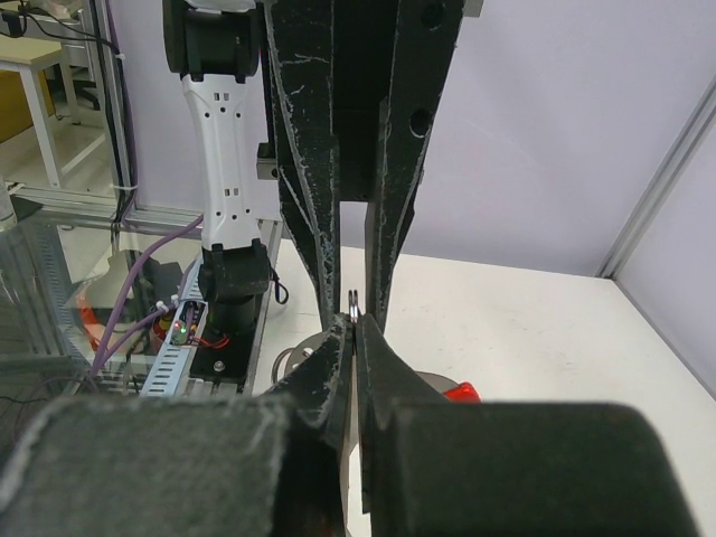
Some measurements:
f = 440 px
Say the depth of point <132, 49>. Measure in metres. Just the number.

0.680

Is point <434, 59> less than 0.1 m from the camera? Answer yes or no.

No

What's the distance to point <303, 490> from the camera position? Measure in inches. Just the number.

1.6

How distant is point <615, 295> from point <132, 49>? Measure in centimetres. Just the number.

98.4

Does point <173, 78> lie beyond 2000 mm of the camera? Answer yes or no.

No

